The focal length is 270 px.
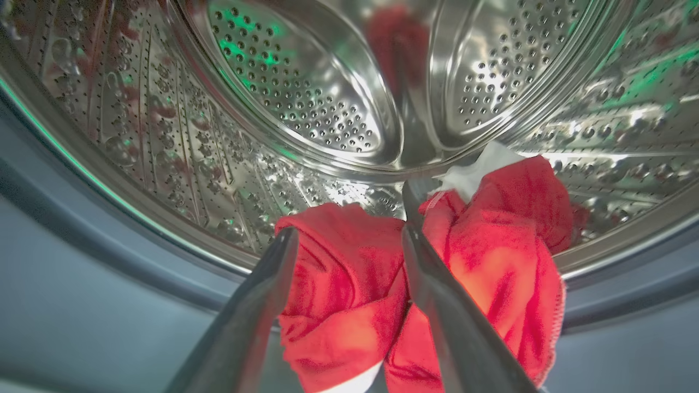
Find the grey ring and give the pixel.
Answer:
(146, 246)

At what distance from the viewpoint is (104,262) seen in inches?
5.06

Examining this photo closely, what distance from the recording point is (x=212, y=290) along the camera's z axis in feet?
0.529

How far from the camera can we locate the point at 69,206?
0.125m

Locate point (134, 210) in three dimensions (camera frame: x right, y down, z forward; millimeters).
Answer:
(-129, 12, 156)

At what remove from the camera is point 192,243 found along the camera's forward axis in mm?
174

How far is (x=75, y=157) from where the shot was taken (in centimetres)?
13.9

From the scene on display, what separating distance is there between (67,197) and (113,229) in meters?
0.026

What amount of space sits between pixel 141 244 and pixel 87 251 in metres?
0.026

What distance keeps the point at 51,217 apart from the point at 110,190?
0.037 meters

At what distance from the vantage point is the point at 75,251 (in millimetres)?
120

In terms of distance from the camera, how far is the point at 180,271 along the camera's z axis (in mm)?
156

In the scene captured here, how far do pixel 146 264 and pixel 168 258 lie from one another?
0.012 meters

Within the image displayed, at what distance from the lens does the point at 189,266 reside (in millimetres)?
162

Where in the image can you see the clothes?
[492, 229]

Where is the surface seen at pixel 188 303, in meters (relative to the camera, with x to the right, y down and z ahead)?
(-0.091, 0.064, 0.148)
